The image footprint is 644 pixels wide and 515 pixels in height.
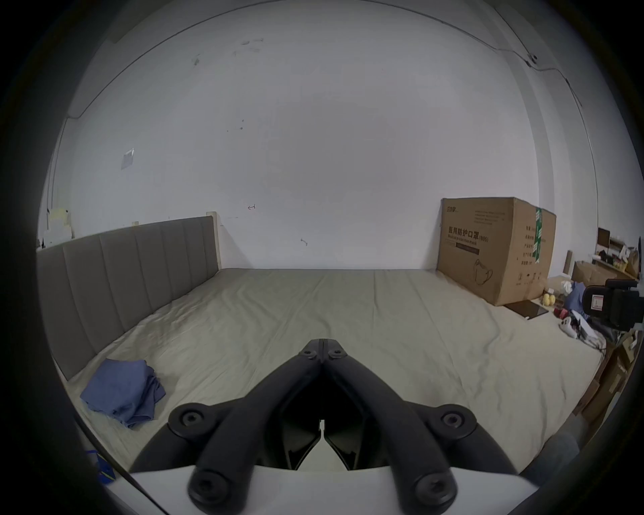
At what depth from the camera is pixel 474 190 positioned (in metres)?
1.05

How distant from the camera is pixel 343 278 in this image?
1013mm

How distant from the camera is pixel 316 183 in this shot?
109.0 centimetres

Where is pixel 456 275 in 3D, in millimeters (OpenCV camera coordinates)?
(804, 102, 958)

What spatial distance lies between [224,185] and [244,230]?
1.108 ft

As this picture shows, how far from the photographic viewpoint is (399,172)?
1.06m

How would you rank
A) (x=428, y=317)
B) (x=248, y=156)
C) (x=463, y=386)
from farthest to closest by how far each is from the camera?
(x=248, y=156) → (x=428, y=317) → (x=463, y=386)

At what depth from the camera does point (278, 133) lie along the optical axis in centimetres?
100.8

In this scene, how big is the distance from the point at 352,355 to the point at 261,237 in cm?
94.3

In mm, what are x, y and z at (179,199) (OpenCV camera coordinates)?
(-1047, -428, 1094)

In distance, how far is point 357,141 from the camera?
1016 mm

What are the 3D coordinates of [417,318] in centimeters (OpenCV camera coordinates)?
(33.8, 21.5, 60.8)

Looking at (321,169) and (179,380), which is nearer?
(179,380)

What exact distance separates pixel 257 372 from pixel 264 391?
15.95 inches

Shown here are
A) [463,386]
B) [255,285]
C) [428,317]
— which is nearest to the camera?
[463,386]

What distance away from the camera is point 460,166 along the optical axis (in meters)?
1.01

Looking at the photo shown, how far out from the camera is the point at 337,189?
1.10 m

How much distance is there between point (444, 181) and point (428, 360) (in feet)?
3.81

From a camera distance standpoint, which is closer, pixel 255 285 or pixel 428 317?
pixel 428 317

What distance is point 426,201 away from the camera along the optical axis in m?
1.10

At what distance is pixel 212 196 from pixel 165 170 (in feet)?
1.75

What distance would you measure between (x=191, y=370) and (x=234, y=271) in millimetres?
846

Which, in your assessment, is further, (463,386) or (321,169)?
(321,169)
